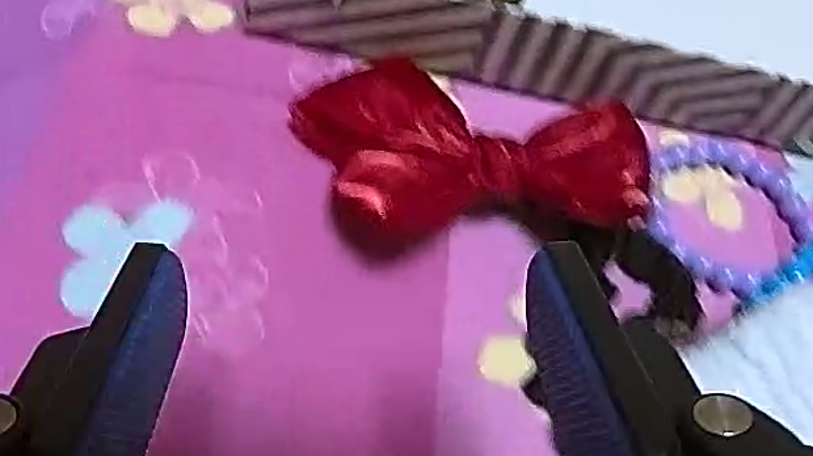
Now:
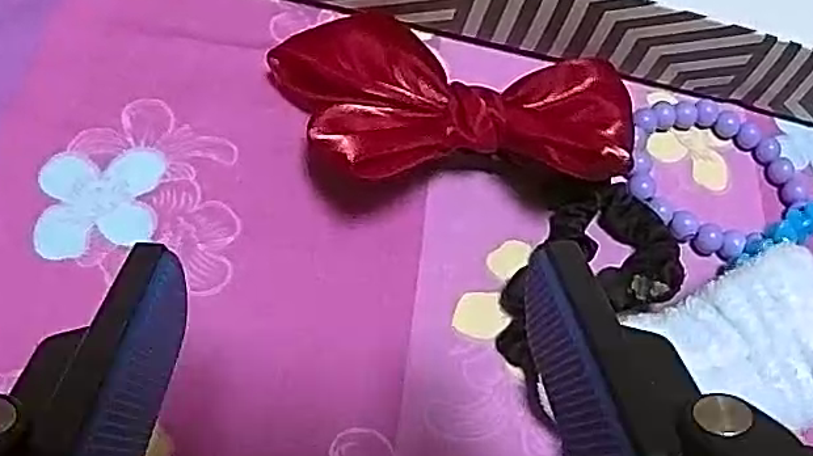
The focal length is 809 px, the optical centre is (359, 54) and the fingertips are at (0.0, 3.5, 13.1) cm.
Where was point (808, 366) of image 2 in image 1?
out of view
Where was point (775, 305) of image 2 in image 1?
[793, 343]
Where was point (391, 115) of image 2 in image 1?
[414, 164]
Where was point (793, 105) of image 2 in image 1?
[803, 141]
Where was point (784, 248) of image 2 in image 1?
[800, 286]
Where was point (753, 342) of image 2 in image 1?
[774, 379]
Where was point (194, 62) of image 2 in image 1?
[215, 111]
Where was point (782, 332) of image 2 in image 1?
[800, 368]
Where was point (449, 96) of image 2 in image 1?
[471, 145]
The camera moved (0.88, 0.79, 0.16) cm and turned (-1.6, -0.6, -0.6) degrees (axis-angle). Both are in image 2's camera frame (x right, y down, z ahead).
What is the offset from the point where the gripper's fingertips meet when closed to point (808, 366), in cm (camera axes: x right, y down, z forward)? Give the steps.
Match in image 1: out of view, so can't triangulate
Depth by eye: about 16.6 cm
Right of the camera: about 11.1 cm
Down from the camera: about 7.7 cm
Offset = (right, down, depth) - fingertips = (11.1, 7.7, 16.6) - (0.0, 3.5, 13.1) = (11.1, 4.2, 3.5) cm
Is that point where the fingertips would close? no
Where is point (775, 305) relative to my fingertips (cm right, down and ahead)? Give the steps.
Match in image 1: (793, 343)
Lens distortion: too large to triangulate
Depth by eye: about 17.5 cm
Right of the camera: about 10.4 cm
Down from the camera: about 6.3 cm
Offset = (right, down, depth) - fingertips = (10.4, 6.3, 17.5) - (0.0, 3.5, 13.1) = (10.4, 2.8, 4.4) cm
Is that point where the fingertips would close? no
